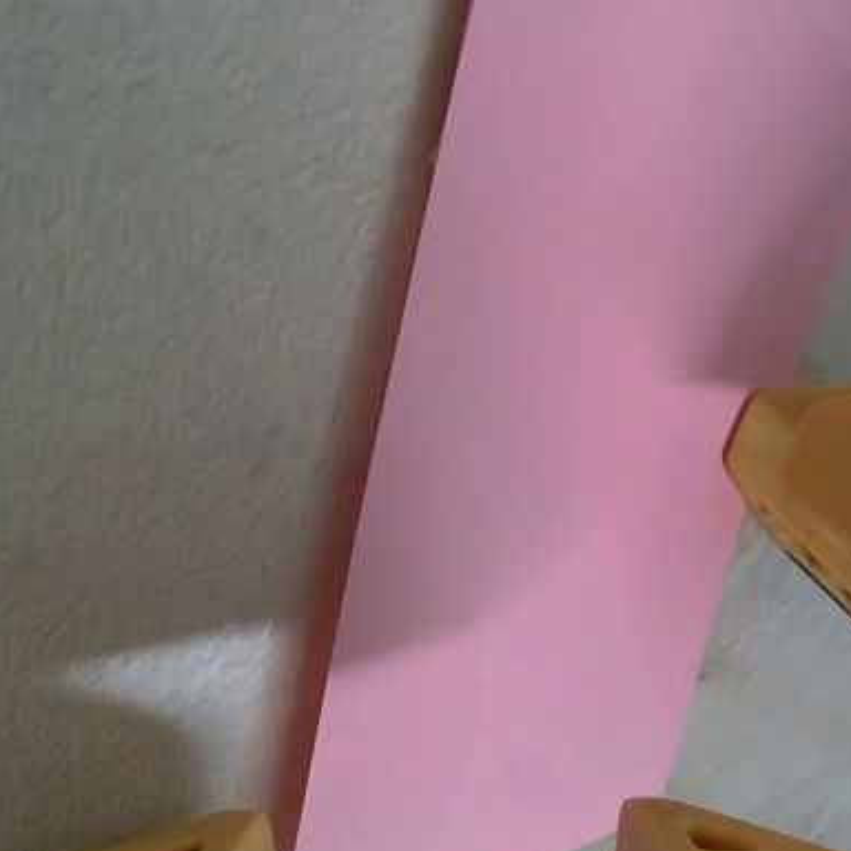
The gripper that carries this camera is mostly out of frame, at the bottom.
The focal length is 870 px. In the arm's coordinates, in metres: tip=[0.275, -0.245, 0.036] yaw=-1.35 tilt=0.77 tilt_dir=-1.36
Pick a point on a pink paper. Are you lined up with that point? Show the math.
Pink paper: at (657, 173)
Spot straight below the gripper: (321, 746)
Offset right in the picture ≈ 0.055 m
Offset up in the picture ≈ 0.063 m
Picture right, in the arm's axes = (cos(yaw), sin(yaw)) = (cos(-1.35), sin(-1.35)) = (0.219, -0.976)
Picture up, in the arm's axes = (-sin(yaw), cos(yaw)) = (0.976, 0.219)
Move = offset right × picture right + offset up × picture up = 0.055 × (0.219, -0.976) + 0.063 × (0.976, 0.219) = (0.074, -0.040) m
Target = tip + move = (0.275, -0.245) + (0.074, -0.040) = (0.349, -0.285) m
Length of the move = √(0.074² + (-0.040)²) = 0.084 m
Lined up (within 0.02 m)? 0.084 ≥ 0.02, so no
